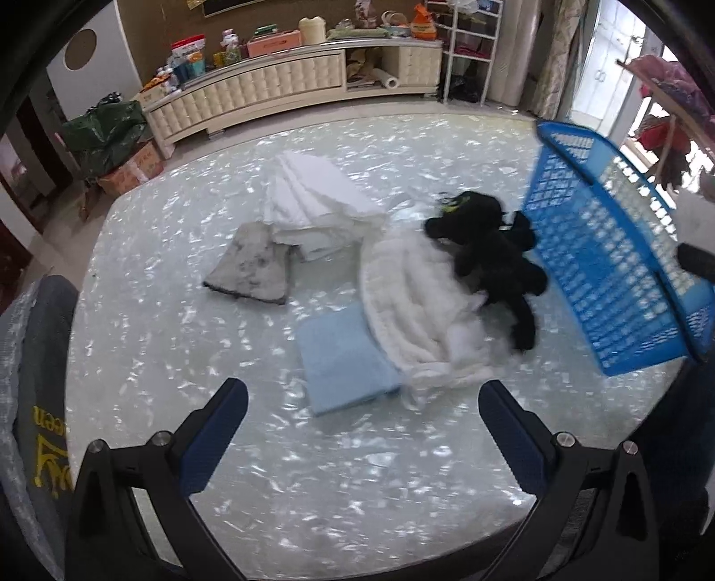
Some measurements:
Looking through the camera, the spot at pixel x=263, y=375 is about 0.216 metres away.
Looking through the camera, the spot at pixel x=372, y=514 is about 0.164 metres away.
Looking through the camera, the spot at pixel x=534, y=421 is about 0.071 metres away.
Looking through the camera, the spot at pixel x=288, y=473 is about 0.180 metres away.
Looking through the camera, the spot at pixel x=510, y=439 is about 0.076 metres away.
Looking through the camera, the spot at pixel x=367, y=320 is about 0.234 metres away.
